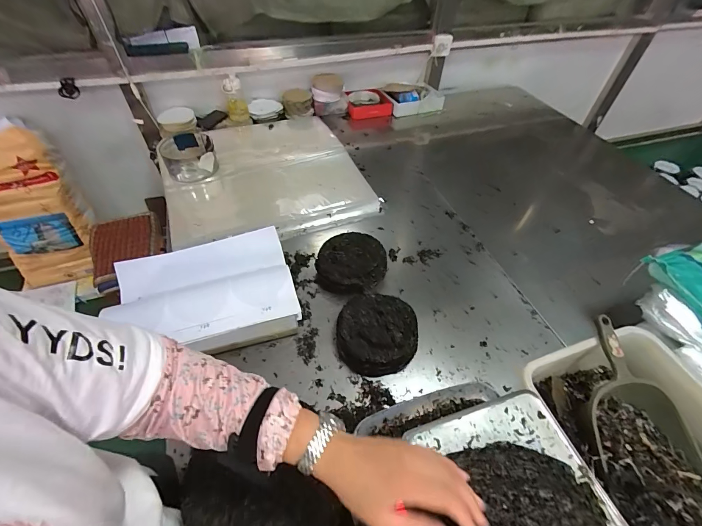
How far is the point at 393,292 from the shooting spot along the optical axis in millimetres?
1016

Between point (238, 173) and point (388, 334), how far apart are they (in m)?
0.850

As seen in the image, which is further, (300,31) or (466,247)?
(300,31)

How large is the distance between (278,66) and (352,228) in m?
0.832

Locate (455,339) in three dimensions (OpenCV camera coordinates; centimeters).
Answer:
(28.9, 21.0, 92.0)

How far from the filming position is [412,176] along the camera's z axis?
5.194 ft

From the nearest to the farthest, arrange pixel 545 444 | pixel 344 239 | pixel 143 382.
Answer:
1. pixel 143 382
2. pixel 545 444
3. pixel 344 239

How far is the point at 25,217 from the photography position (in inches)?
56.23

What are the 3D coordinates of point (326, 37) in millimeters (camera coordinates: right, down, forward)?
(-107, -970, 1437)

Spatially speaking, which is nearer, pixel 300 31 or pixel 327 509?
pixel 327 509

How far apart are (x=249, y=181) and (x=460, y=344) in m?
0.944

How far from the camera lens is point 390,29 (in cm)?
167.8

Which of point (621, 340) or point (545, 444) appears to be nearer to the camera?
point (545, 444)

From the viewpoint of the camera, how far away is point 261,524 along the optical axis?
0.419 meters

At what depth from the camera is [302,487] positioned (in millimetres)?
441

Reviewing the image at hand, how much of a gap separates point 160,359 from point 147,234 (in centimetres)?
122.0

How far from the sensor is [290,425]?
1.151 ft

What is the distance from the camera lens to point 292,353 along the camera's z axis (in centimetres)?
87.0

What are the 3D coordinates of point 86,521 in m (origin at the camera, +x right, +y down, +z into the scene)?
(-0.176, 0.173, 0.223)

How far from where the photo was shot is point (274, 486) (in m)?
0.447

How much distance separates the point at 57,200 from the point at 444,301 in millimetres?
1614

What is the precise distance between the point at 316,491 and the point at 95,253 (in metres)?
1.346

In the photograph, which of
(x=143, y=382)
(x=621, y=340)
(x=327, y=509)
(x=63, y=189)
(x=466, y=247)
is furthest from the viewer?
(x=63, y=189)
